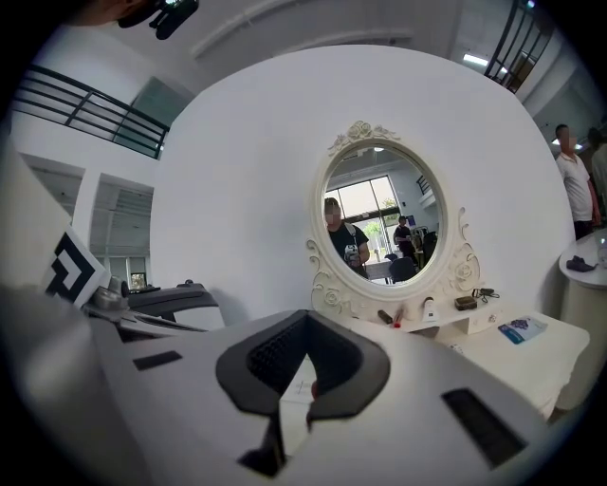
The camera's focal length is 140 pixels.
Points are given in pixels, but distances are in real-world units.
need distance the point at (289, 182) to the point at (336, 124)

Somewhere around 13.3 inches.

Depth estimate for the point at (247, 181), please.

About 25.8 inches.

If I'm looking through this camera, how far away is the point at (336, 124)?

20.6 inches from the camera.

Which of the point at (204, 180) and the point at (289, 182) is at the greater distance from the camera?

Farther: the point at (204, 180)

What's the camera depth reading for the point at (336, 208)?

Its depth is about 21.2 inches.

What is the distance between the camera and the point at (321, 167)?

20.8 inches.

